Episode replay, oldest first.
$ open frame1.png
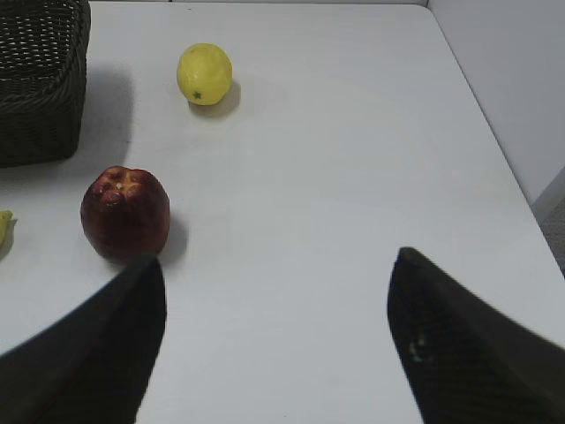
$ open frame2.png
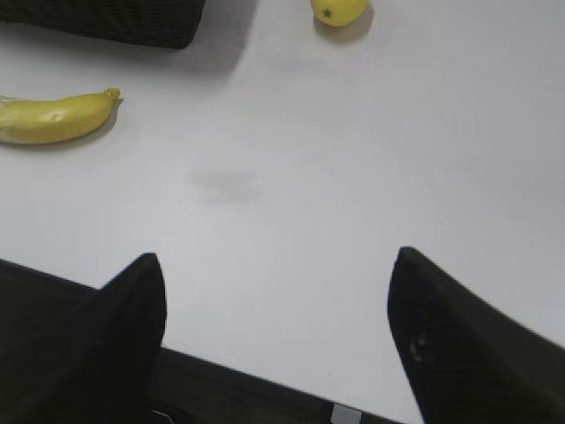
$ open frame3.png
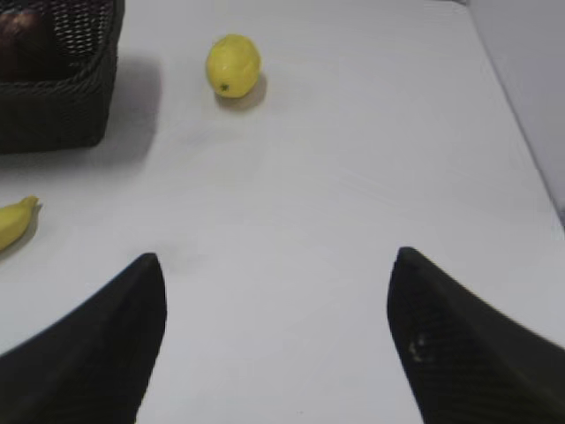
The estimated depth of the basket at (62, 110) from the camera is 383 millimeters.
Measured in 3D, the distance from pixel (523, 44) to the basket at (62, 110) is 484 millimeters.
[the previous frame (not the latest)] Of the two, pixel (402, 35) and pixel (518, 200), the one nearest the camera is pixel (518, 200).
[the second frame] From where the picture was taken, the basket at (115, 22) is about 393 millimeters away.
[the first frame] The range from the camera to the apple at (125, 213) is 323 millimeters.
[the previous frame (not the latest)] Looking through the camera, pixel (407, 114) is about 406 millimeters away.
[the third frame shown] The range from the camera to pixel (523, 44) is 489 millimeters.
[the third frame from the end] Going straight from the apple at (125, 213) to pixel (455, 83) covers 421 millimeters.
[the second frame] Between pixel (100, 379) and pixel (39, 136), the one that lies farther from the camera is pixel (39, 136).
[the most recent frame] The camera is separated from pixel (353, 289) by 357 millimeters.
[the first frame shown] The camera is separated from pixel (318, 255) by 382 millimeters.
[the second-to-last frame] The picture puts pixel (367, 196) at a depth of 365 millimeters.
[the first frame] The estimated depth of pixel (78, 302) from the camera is 348 millimeters.
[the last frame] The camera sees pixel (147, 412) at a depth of 297 millimeters.
